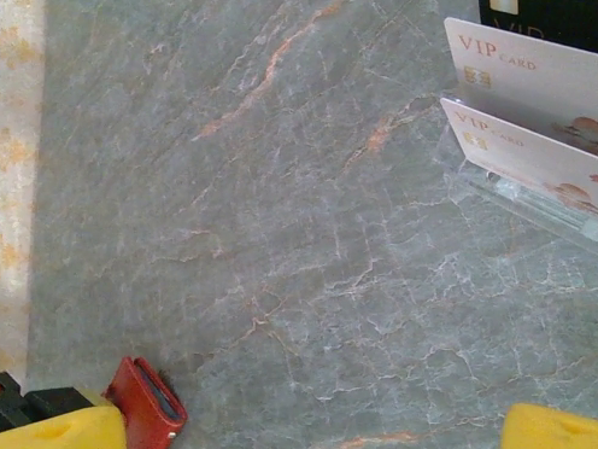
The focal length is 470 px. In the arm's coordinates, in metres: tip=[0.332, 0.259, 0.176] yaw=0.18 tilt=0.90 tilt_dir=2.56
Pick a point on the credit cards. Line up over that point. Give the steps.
Credit cards: pixel (564, 91)
Spot straight below the gripper: (551, 358)
Offset right in the picture ≈ 0.027 m
Offset up in the picture ≈ 0.096 m
Picture right, in the arm's axes = (cos(yaw), sin(yaw)) = (cos(0.18), sin(0.18)) = (0.984, 0.179)
Picture up, in the arm's axes = (-sin(yaw), cos(yaw)) = (-0.179, 0.984)
Move = offset right × picture right + offset up × picture up = 0.027 × (0.984, 0.179) + 0.096 × (-0.179, 0.984) = (0.009, 0.099) m
Goal = tip + move = (0.332, 0.259) + (0.009, 0.099) = (0.341, 0.358) m
Length of the move = √(0.009² + 0.099²) = 0.099 m
Lined up before moving (within 0.02 m)? 0.099 ≥ 0.02, so no
